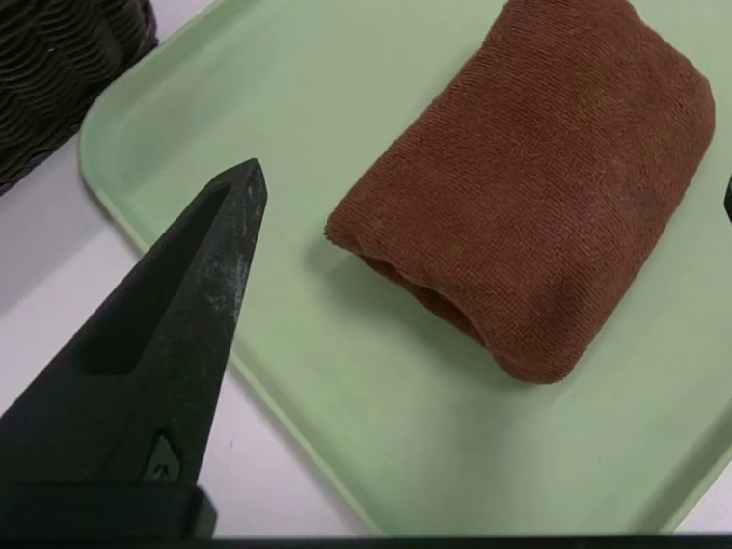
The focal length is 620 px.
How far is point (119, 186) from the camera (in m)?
0.26
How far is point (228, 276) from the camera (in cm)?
10.1
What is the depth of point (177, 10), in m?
0.29
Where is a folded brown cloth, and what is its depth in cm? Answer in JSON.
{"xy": [527, 172], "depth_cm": 17.8}
